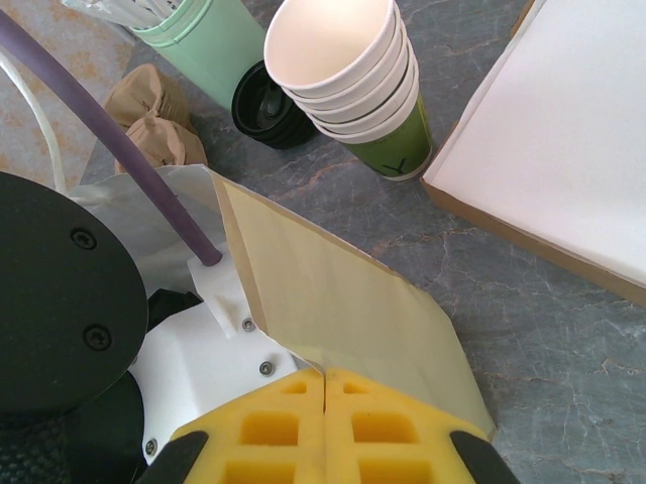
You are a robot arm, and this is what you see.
If the robot collected items in top-down order as shown in the photo, which of the black lid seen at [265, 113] or the mint-green tumbler would be collected later?
Answer:
the black lid
Which side of the mint-green tumbler do I nudge, right or left, so it ends up farther from the middle of the image?
Answer:
right
If the photo is cropped starting at the lower edge, would the black lid be removed before the mint-green tumbler?
Answer:
yes
If the camera had to face the mint-green tumbler squarely, which way would it rotate, right or left?
Answer:
left
